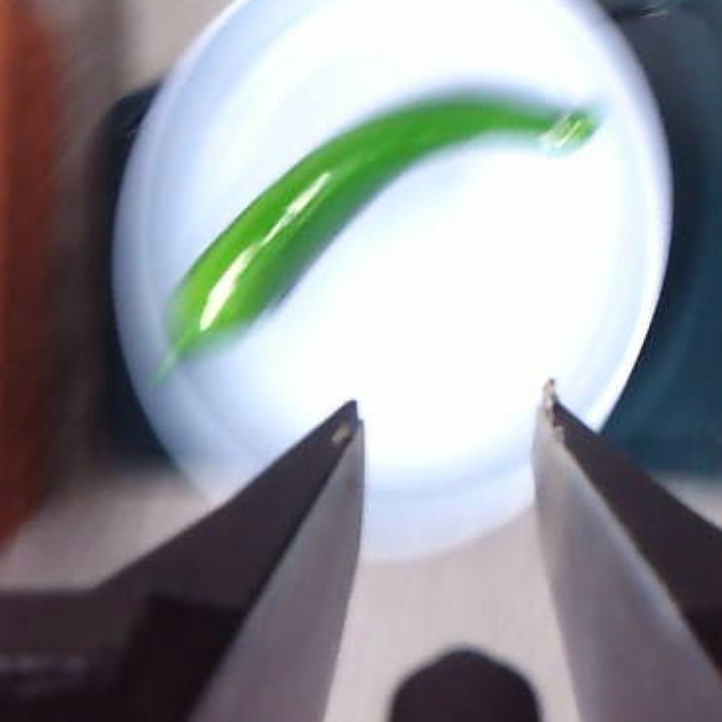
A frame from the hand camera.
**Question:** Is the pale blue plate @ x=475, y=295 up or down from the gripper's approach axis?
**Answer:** down

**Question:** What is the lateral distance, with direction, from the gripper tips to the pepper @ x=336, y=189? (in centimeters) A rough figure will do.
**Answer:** 4 centimeters to the left

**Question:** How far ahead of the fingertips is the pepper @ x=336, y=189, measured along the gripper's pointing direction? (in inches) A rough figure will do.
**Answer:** 6 inches

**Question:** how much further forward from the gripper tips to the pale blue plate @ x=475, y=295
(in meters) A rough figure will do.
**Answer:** 0.15 meters

